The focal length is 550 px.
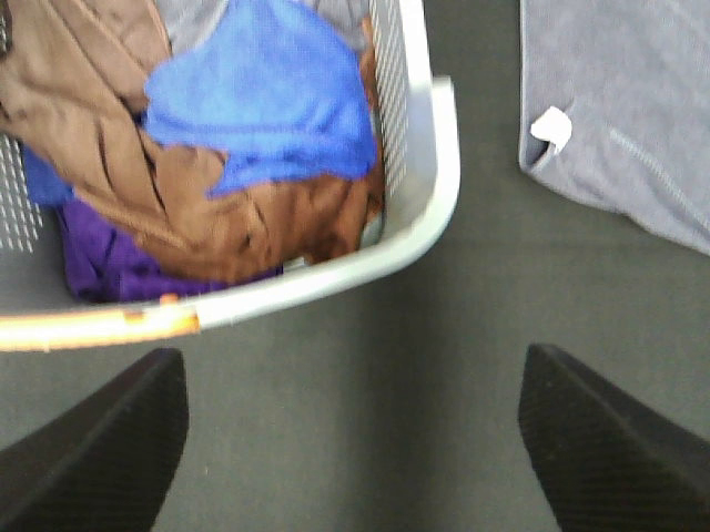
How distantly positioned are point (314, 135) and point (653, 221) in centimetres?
27.2

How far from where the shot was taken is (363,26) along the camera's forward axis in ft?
1.279

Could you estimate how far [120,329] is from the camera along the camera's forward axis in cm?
22.2

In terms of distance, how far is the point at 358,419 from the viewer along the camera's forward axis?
40.8 cm

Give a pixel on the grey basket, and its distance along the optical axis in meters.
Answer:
(438, 166), 0.236 meters

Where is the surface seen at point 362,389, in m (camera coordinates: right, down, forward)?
(0.007, 0.111, 0.411)

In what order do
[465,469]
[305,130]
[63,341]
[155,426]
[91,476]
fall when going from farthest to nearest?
[465,469], [305,130], [63,341], [155,426], [91,476]

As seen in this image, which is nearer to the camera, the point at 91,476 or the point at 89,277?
the point at 91,476

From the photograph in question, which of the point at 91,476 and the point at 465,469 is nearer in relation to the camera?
the point at 91,476

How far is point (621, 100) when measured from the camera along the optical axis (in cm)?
44.4

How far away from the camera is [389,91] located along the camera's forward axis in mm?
347

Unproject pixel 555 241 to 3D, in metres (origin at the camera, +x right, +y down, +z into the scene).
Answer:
(0.158, -0.001, 0.430)

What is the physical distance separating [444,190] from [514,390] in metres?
0.240

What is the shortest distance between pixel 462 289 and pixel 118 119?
272mm

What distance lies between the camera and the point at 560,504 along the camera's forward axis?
0.103m

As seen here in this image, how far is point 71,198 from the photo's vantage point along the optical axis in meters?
0.381

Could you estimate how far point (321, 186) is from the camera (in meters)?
0.367

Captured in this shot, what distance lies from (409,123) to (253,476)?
27.8 cm
